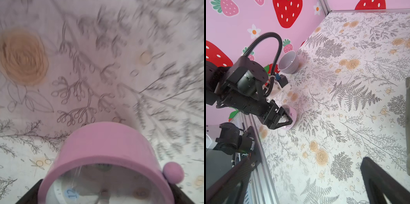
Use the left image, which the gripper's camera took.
**how far away is the spot at pixel (158, 37) from the camera in this shot
[cm] Digits only.**
10.3

**distance camera the spot at pixel (186, 0)
[cm] Digits only.**
9.7

**How far into the scene is the spot at pixel (117, 78), counting from the camera (cm)? Digits only.**
11.1

**The spot at pixel (0, 19) — depth (cm)? Digits only.**
10.2

**What's the range from the camera to the spot at pixel (4, 201) (cm)? Digits only.**
14.8

